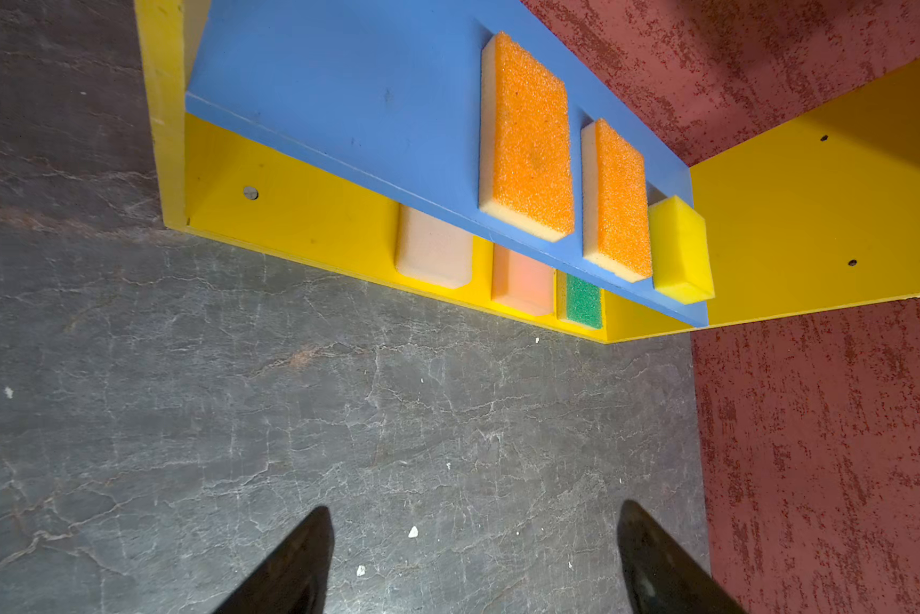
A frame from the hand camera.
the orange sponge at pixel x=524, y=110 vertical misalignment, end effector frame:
up by 0.096 meters
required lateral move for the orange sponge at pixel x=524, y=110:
right
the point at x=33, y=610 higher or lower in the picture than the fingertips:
lower
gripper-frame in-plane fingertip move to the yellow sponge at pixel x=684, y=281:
right by 0.197 meters / down by 0.034 meters
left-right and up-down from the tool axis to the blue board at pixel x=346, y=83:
left by 0.063 meters / up by 0.105 meters
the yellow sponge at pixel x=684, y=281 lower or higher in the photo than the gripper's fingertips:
higher
